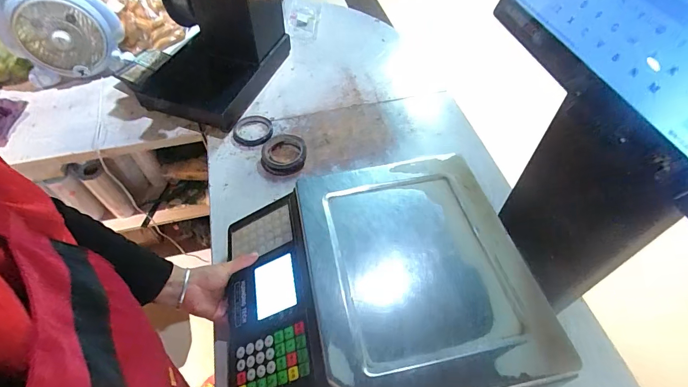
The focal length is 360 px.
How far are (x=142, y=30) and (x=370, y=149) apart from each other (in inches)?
28.66

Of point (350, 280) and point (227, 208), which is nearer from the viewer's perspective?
point (350, 280)

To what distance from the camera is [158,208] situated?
112.7 cm

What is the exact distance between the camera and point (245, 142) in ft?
2.74

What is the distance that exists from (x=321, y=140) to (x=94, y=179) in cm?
65.3

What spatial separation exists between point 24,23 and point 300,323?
982mm

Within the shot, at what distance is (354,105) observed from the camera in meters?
0.91

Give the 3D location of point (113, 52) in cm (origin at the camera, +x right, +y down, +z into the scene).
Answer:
(-60.9, -37.1, 92.5)

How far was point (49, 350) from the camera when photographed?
0.663 ft

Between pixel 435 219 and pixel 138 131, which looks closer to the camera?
pixel 435 219

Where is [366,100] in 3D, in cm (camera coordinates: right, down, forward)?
(5.8, -23.9, 91.6)

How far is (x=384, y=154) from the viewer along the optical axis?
826 mm

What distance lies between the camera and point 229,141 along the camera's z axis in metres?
0.83

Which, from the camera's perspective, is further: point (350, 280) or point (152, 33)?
point (152, 33)

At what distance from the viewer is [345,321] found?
46.3cm

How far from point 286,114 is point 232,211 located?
312 millimetres

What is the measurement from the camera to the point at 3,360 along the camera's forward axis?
7.45 inches

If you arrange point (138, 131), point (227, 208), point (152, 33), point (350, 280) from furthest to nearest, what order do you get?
point (152, 33) → point (138, 131) → point (227, 208) → point (350, 280)

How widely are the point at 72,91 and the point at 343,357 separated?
978 millimetres

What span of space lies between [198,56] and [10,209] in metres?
0.79

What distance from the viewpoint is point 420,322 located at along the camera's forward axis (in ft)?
1.50

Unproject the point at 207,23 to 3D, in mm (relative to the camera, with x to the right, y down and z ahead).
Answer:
(-338, -421, 871)

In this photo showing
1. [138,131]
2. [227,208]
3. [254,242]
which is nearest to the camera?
[254,242]
